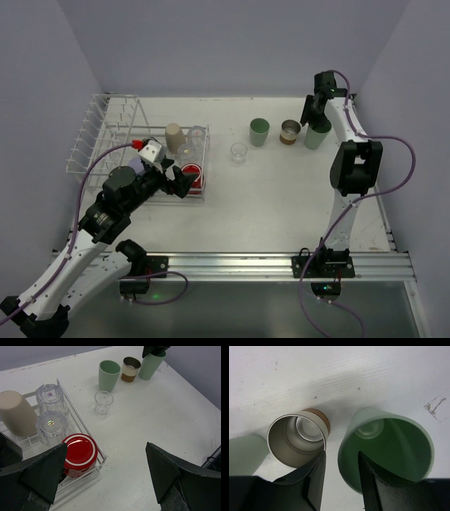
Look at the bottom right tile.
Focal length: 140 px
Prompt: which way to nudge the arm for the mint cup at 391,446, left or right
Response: right

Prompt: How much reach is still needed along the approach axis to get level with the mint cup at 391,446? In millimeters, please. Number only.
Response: 27

